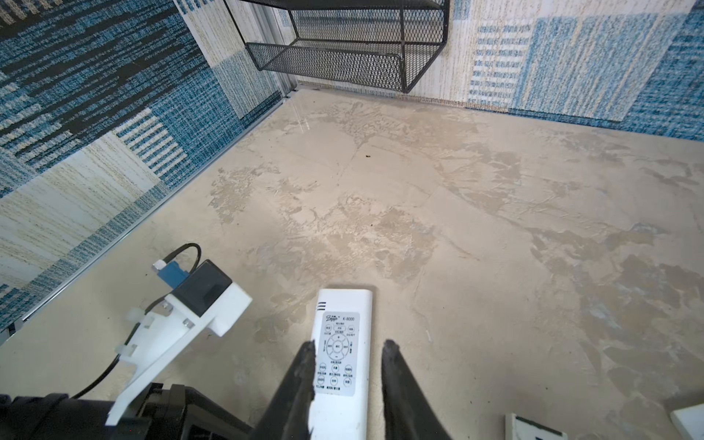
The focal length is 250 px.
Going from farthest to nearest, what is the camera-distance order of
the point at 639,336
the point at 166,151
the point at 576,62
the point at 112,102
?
the point at 166,151
the point at 112,102
the point at 576,62
the point at 639,336

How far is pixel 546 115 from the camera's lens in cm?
37.1

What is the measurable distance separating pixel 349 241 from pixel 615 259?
9.90 inches

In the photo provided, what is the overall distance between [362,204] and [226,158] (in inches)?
11.83

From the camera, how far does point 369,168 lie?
36.6 centimetres

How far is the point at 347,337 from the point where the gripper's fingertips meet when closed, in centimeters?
13.4

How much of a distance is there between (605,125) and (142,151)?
74.3 cm

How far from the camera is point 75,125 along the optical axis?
0.38 meters

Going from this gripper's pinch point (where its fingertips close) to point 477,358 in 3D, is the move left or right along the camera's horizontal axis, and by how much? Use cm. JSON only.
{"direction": "right", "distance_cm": 10.7}

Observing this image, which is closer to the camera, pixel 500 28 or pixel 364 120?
pixel 500 28

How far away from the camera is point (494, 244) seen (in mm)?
256

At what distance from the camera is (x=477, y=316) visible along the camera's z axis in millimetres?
220

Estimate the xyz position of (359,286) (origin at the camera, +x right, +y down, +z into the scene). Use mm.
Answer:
(12, 69, 263)

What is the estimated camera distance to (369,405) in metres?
0.07

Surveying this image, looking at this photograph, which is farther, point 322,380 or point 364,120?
point 364,120

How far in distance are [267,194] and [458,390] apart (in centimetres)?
32.6

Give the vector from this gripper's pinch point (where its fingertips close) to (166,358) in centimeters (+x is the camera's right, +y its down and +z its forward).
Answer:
(-10.9, 3.0, 5.6)

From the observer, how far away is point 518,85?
367 millimetres

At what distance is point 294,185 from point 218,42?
359 mm

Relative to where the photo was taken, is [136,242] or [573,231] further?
[136,242]

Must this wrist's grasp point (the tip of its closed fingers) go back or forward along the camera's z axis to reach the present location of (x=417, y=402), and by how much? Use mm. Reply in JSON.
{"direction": "back", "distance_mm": 31}

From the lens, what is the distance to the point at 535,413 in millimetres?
177

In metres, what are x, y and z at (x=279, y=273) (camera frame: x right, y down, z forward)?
(-0.082, 0.063, 0.294)

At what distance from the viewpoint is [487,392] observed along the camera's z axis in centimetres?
18.9

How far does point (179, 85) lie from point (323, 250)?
437 millimetres

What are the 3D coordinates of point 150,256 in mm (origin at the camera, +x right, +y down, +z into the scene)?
(-286, 54, 359)

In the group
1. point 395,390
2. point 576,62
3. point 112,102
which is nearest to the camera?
point 395,390
